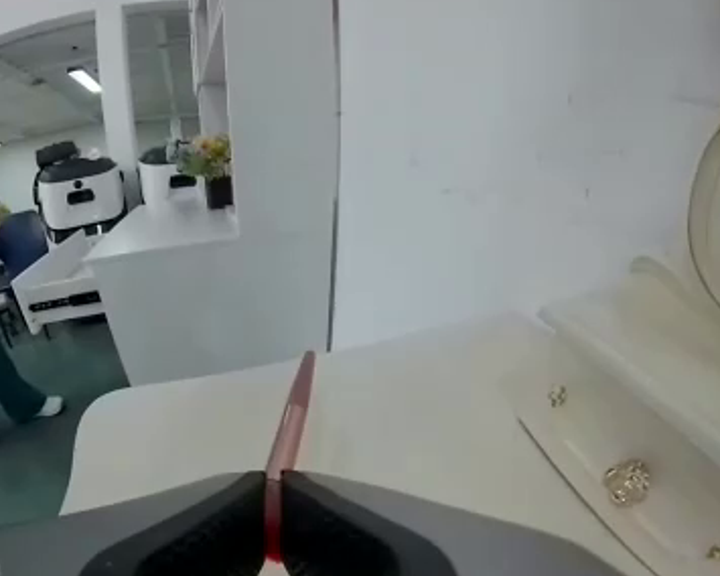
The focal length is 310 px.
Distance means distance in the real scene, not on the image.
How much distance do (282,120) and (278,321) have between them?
49.7cm

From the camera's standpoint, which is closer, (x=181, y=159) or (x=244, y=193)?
(x=244, y=193)

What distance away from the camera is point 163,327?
25.81 inches

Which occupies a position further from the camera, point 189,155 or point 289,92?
point 189,155

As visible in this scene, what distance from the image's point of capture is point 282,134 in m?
0.632

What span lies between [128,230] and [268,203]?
499 mm

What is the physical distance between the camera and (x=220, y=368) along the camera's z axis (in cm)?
77.3

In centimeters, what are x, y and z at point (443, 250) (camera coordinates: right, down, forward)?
(12.2, -5.5, 46.7)

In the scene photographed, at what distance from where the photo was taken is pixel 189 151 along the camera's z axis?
0.930 meters

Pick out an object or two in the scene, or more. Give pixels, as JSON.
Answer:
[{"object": "makeup pencil", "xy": [291, 410]}, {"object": "white counter", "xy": [439, 382]}]

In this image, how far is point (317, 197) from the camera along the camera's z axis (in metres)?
0.726

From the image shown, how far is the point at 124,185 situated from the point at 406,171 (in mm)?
2400

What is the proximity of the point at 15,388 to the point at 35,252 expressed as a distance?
3.913 ft

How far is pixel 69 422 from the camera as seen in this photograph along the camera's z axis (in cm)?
86.0

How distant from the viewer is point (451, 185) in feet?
1.407

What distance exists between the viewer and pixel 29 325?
470mm

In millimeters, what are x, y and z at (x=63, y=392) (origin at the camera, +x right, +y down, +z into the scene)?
(-1403, 490, 991)

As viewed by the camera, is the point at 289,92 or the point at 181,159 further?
the point at 181,159
